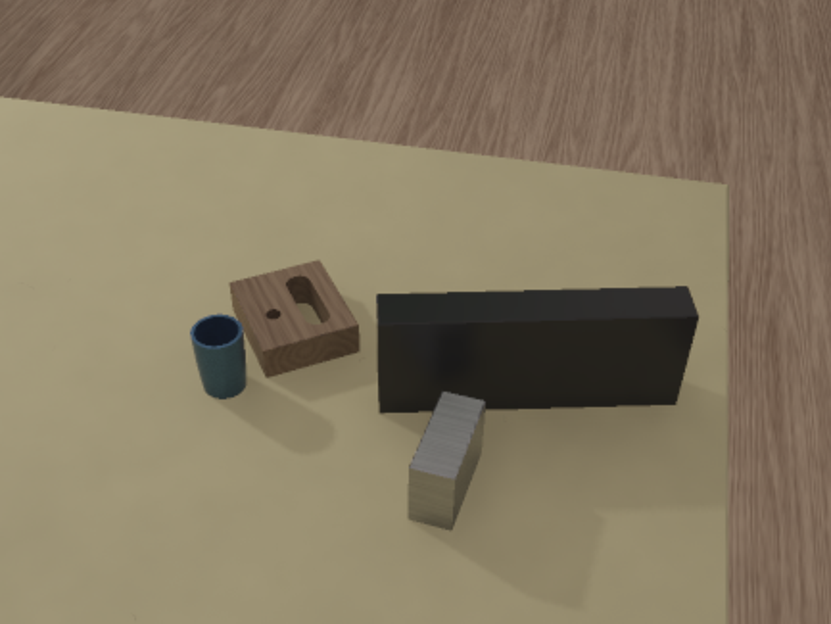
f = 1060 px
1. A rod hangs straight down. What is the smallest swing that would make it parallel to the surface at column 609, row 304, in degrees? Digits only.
90
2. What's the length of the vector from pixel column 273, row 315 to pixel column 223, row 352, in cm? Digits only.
6.7
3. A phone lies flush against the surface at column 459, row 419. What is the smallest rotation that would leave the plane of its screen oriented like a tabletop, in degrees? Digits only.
0
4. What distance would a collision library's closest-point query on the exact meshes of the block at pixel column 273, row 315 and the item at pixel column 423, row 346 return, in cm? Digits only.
3.1
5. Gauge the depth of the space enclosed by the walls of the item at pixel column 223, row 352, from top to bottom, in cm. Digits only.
4.2
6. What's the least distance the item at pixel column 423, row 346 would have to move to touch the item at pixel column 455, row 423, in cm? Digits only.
2.6
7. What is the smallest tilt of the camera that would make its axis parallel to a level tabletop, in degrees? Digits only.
40
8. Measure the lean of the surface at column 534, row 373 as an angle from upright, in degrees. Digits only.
0
